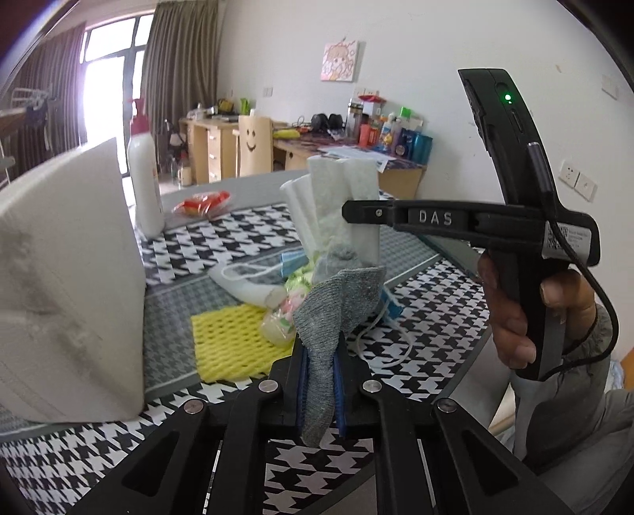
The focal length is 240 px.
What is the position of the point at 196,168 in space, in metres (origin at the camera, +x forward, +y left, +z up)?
(2.165, 1.293, 1.138)

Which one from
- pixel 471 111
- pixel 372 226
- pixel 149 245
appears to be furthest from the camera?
pixel 471 111

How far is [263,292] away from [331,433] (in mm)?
129

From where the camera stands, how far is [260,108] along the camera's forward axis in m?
1.901

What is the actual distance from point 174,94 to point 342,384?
3.900 m

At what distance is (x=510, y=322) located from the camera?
114 millimetres

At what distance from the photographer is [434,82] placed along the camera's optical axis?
0.784m

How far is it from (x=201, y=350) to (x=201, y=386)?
2.8 centimetres

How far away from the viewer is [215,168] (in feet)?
5.615

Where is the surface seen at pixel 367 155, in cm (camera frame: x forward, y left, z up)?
(86.8, -18.8, 47.3)

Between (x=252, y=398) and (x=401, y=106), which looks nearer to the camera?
(x=252, y=398)

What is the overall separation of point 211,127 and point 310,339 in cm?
200.6

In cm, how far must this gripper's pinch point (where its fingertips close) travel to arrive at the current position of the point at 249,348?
7.4

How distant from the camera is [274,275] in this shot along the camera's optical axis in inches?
10.26

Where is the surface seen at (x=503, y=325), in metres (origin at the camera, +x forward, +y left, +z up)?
(0.119, -0.115, -0.031)

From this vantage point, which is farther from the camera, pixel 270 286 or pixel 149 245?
pixel 149 245

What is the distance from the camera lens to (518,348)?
10.9 cm

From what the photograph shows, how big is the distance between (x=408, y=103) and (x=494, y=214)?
1.254m

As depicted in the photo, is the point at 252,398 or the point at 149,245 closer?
the point at 252,398

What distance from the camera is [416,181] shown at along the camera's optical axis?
3.485 feet

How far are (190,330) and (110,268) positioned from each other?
0.300ft

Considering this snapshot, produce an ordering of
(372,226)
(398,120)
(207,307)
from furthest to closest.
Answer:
(398,120) > (207,307) > (372,226)

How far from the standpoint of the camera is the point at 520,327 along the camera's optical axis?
10.8 cm

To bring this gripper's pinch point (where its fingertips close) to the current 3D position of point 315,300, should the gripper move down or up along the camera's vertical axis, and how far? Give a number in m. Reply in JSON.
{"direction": "up", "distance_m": 0.023}

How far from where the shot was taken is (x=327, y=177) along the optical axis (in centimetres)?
18.3

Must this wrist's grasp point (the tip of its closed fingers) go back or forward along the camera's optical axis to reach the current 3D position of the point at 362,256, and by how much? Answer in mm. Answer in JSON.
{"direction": "forward", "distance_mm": 62}

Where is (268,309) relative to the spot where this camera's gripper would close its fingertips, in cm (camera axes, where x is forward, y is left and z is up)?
(6.7, 4.2, 0.7)
